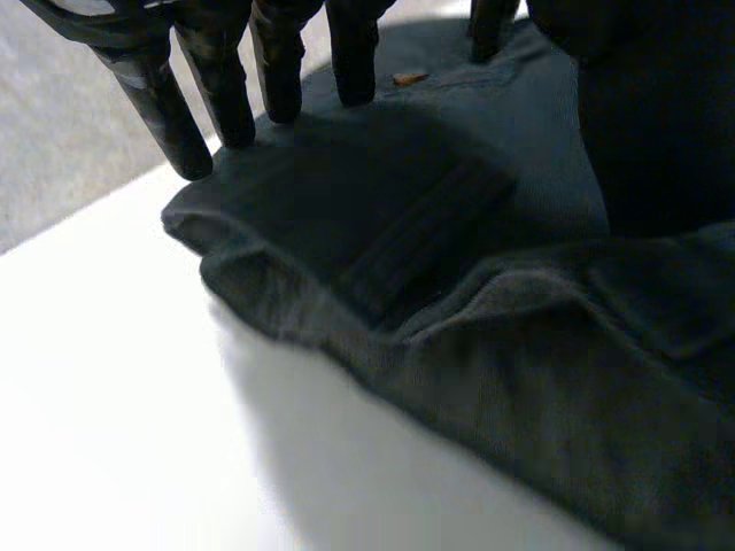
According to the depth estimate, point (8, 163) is 502 millimeters from the camera.
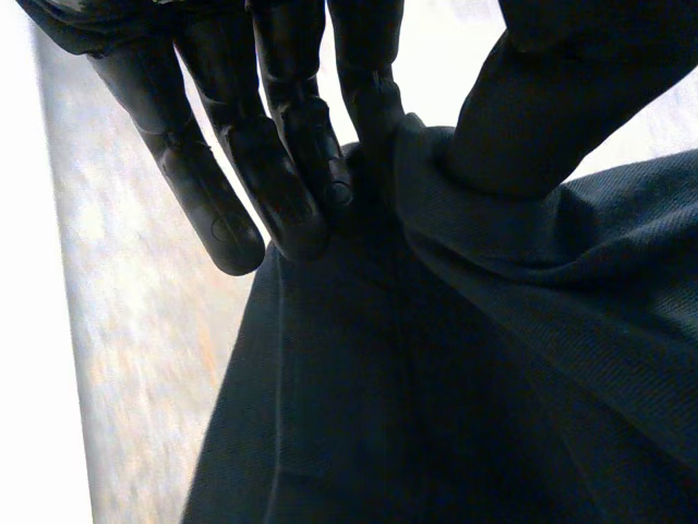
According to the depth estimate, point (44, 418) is 634 millimeters from the camera.
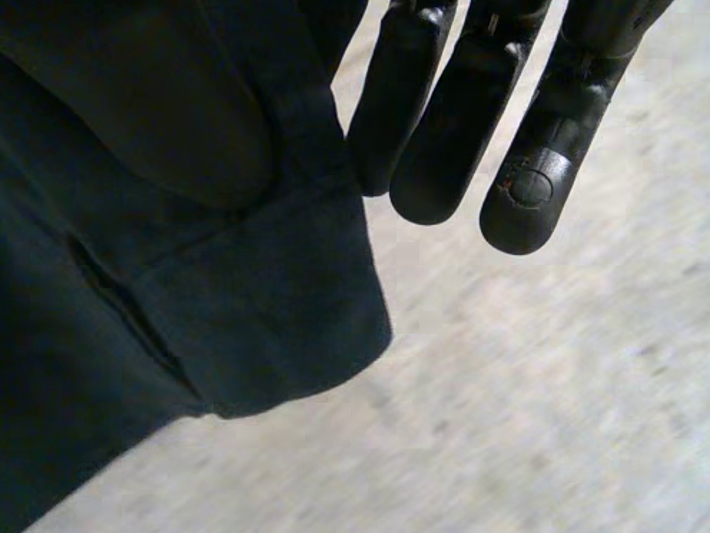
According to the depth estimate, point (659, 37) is 742 millimeters from the camera.
